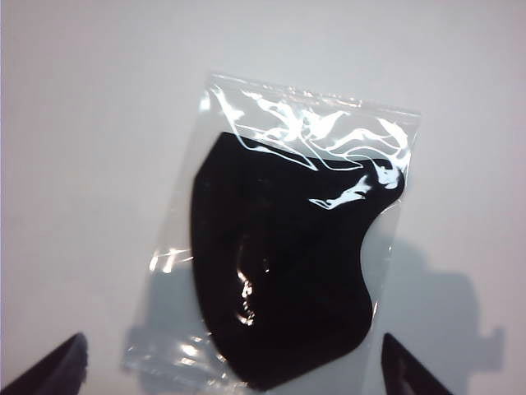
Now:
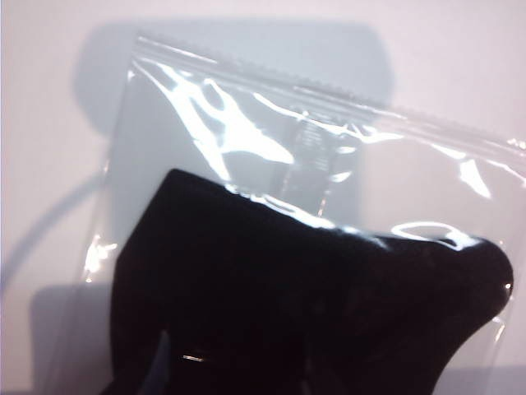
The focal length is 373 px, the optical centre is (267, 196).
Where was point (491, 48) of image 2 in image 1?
[478, 73]
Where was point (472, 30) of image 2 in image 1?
[468, 64]
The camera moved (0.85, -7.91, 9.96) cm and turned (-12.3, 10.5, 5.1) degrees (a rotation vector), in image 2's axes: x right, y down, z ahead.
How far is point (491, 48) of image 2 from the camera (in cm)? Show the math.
Same point in image 1: (478, 73)
Lens distortion: small
Corrected for the turn = (478, 73) rotated by (12.3, -10.5, -5.1) degrees = (396, -26)
Shift in x = 396 - 491 = -95 px
Pixels from centre = 396 - 267 = 129 px
Depth = (focal length * move right - pixels from centre * move ahead) / shift = (373 * 0.85 - 129 * 9.96) / (-95) = (317.05 - 1284.84) / (-95) = -967.79 / (-95) = 10.2 cm
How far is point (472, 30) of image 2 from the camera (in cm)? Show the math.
Same point in image 1: (468, 64)
Lens distortion: small
Corrected for the turn = (468, 64) rotated by (12.3, -10.5, -5.1) degrees = (387, -36)
Shift in x = 387 - 472 = -85 px
Pixels from centre = 387 - 267 = 120 px
Depth = (focal length * move right - pixels from centre * move ahead) / shift = (373 * 0.85 - 120 * 9.96) / (-85) = (317.05 - 1195.2) / (-85) = -878.15 / (-85) = 10.3 cm
